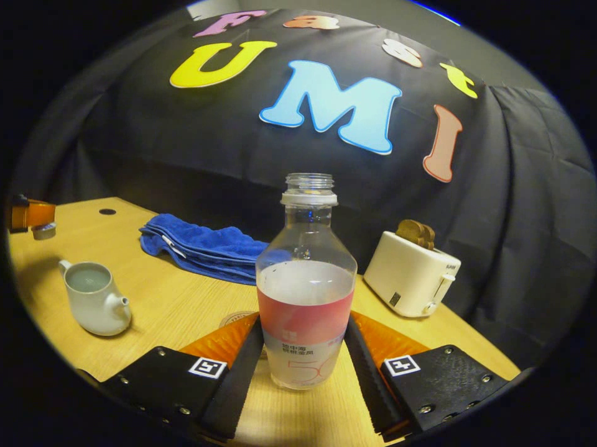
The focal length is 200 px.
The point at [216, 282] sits 28.9 centimetres from the camera.
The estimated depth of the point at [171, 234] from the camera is 32.9 centimetres.
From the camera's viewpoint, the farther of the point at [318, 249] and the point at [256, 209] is the point at [256, 209].
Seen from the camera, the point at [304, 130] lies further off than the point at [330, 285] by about 37.1 centimetres.
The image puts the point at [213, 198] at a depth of 50.6 centimetres.
